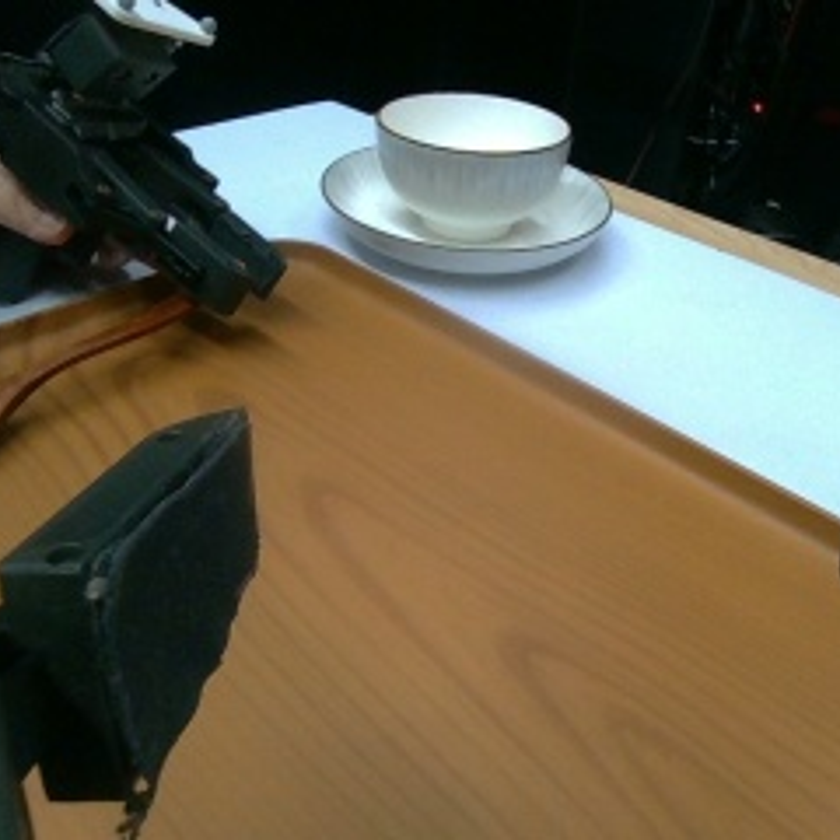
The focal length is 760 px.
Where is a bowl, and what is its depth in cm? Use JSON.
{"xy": [446, 176], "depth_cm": 40.8}
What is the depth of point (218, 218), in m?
0.356
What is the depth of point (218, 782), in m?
0.198
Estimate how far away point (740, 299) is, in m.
0.443
